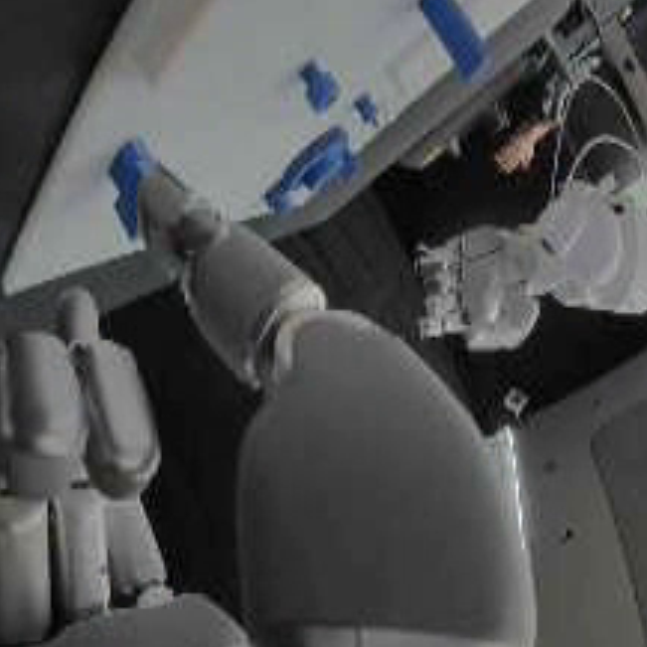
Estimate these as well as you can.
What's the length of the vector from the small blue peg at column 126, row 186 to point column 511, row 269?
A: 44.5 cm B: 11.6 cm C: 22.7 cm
A
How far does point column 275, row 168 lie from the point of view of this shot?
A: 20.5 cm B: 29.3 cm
B
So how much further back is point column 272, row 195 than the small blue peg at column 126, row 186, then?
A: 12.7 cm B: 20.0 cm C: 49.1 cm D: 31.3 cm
B
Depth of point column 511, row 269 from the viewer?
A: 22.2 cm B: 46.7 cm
B
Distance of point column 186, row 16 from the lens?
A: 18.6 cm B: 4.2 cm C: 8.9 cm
C
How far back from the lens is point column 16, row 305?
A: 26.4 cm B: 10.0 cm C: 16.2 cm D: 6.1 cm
C
